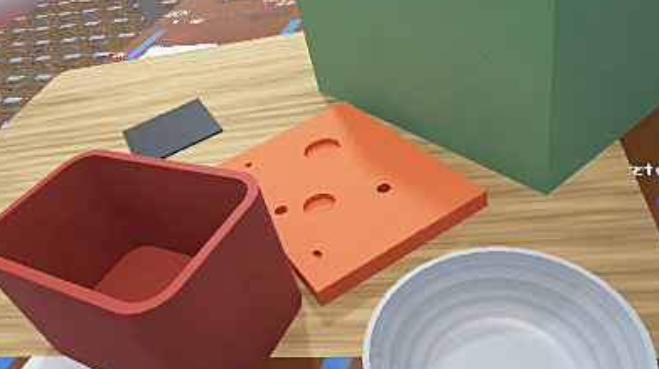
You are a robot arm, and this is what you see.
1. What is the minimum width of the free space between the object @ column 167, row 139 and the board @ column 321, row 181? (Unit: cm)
7 centimetres
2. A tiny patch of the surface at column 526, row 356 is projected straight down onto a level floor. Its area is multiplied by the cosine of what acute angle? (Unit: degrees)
0°
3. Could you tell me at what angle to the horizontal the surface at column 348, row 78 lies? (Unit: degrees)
90°
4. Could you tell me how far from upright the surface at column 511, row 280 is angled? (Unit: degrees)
40°
